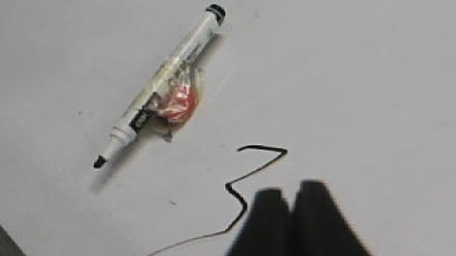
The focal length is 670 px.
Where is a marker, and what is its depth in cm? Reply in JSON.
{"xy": [140, 112], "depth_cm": 43.6}
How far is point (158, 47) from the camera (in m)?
0.505
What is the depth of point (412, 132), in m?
0.382
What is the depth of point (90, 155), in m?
0.450
